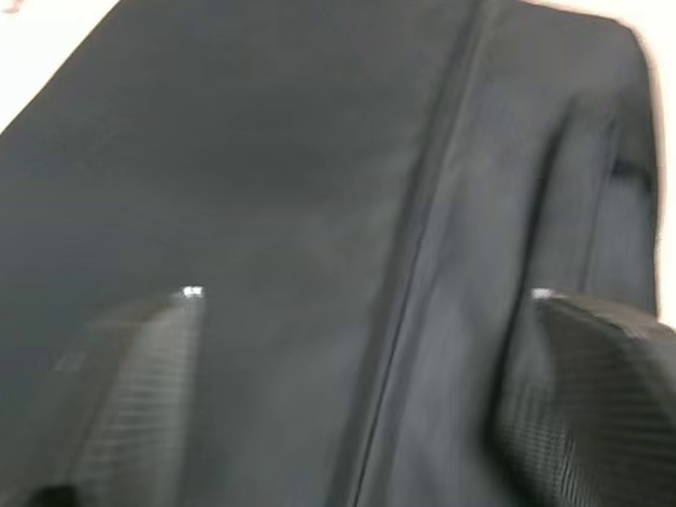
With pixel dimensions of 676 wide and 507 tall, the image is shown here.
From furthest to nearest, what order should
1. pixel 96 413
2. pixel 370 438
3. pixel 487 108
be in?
pixel 487 108
pixel 370 438
pixel 96 413

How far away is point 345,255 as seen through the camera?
0.721ft

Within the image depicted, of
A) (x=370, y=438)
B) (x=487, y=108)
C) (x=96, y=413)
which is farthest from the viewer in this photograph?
(x=487, y=108)

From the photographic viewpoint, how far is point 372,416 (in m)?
0.18

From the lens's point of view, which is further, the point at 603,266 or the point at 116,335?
the point at 603,266

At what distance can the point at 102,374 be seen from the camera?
0.217 feet

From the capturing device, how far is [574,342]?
3.42 inches

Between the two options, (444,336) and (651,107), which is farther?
(651,107)

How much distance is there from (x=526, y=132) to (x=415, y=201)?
0.07m

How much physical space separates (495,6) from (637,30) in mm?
78

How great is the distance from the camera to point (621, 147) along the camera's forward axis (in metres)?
0.27

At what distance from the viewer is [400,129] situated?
0.27m

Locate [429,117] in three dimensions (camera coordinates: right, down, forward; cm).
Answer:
(4.2, -6.3, 27.6)

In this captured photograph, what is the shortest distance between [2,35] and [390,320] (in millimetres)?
348

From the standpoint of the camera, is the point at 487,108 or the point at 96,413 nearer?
the point at 96,413

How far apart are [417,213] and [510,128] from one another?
0.08 m

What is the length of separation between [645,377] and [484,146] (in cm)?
20.9

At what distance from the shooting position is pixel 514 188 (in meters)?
0.25

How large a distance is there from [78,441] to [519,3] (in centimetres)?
35.6

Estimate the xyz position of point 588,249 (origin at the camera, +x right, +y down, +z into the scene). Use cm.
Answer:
(9.8, -0.2, 23.6)

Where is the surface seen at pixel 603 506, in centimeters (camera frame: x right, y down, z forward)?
(3.5, 3.3, 7.9)

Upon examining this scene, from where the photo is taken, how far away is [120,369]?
68mm

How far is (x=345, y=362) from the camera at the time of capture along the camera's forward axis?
192mm
